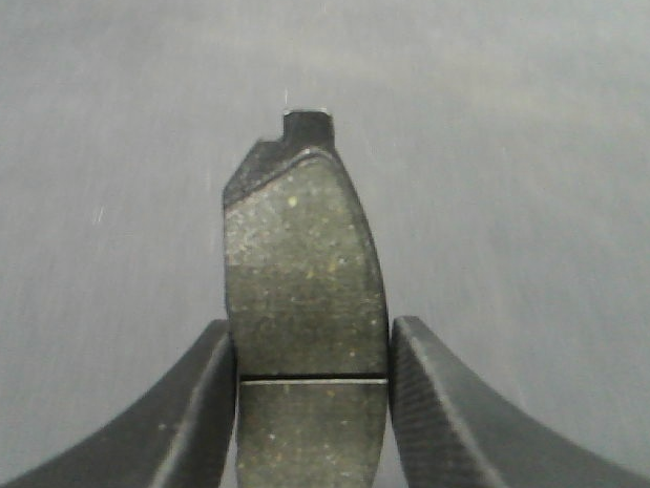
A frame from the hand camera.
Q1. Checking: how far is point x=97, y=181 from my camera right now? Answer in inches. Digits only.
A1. 13.9

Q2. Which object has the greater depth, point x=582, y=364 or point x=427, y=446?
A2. point x=582, y=364

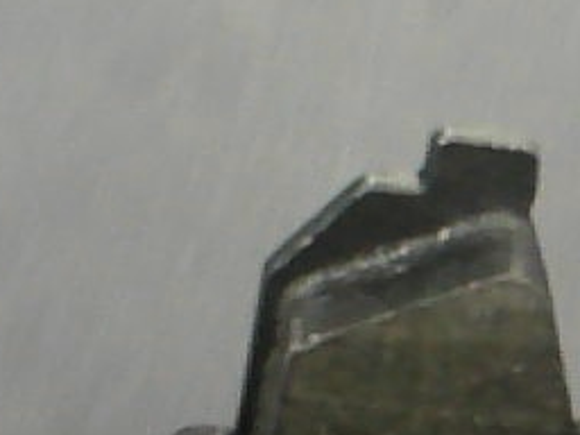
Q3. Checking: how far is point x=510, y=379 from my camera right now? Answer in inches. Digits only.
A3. 4.2

